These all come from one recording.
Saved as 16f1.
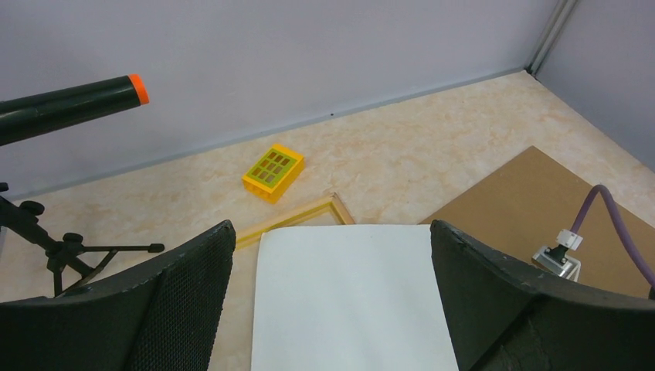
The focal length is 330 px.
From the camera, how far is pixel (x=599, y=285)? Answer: around 48.5 cm
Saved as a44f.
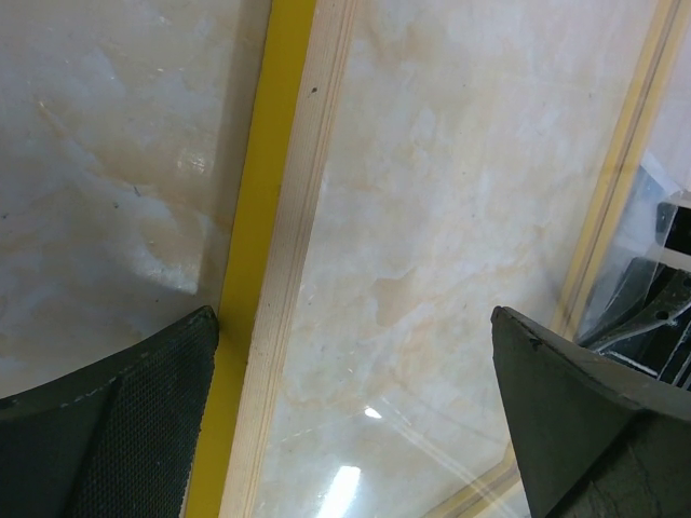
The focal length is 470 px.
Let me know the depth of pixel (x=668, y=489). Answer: around 6.4 cm
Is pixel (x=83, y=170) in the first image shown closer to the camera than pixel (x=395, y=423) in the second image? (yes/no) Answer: no
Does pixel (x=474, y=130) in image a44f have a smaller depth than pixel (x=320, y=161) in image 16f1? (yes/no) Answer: yes
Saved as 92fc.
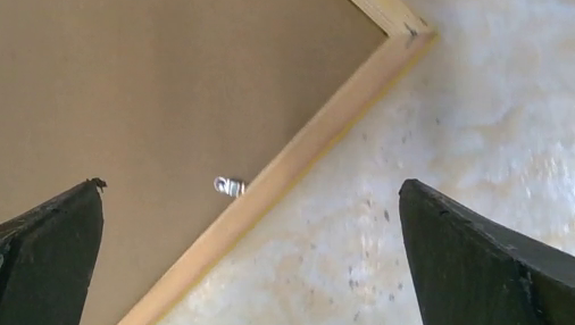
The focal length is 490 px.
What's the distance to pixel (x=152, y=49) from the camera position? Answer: around 27.8 cm
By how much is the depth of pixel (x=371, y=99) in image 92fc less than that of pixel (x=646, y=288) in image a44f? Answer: 10.4 cm
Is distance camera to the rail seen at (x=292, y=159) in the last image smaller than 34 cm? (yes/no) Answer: yes
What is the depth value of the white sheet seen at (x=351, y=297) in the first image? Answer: around 47.3 cm
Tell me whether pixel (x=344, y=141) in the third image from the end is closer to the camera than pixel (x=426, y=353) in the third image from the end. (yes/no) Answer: no
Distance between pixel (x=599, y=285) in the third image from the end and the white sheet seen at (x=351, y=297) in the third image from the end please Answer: around 36.6 cm
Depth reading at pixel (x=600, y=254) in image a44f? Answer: around 38.6 cm
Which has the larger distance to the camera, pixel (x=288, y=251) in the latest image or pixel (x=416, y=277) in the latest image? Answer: pixel (x=288, y=251) in the latest image
